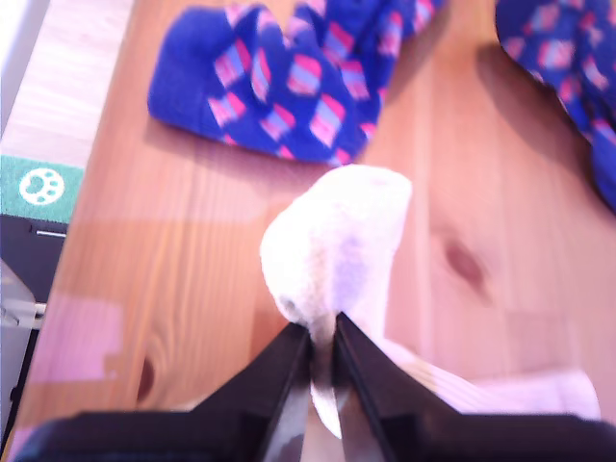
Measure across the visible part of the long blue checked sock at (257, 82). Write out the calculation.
True size ≈ 12.5 cm
Edge pixels: (151, 82), (389, 82)
Size in the image = 389 - 151 = 238 px
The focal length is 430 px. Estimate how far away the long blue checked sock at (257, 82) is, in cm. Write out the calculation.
Distance from the camera = focal length · true size / size in the image = 430 · 12.5 / 238 = 22.6 cm
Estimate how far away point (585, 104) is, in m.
0.288
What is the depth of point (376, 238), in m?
0.137
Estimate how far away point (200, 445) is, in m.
0.053
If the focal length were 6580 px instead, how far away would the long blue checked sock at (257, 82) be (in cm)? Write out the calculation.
Distance from the camera = focal length · true size / size in the image = 6580 · 12.5 / 238 = 345.6 cm
